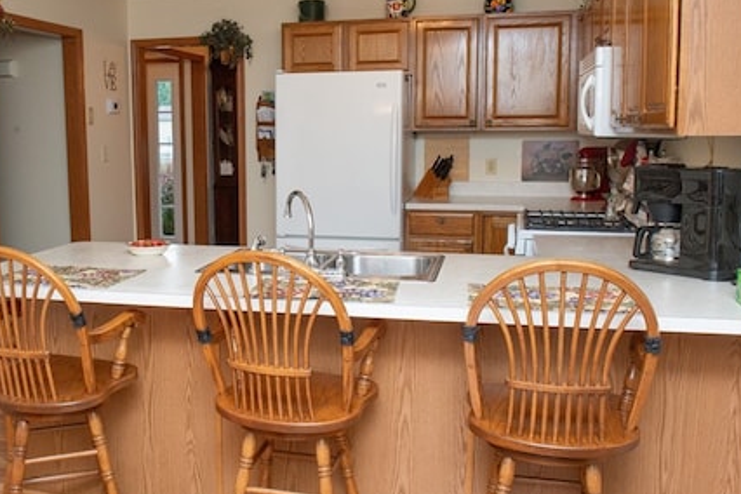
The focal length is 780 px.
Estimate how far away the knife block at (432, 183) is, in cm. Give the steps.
Opposite edges: (416, 185), (450, 185)
Real span: about 22.3 cm
Span in pixels = 450 - 416 = 34 px
Distance = focal length * real span / span in pixels = 780 * 22.3 / 34 = 511.6 cm
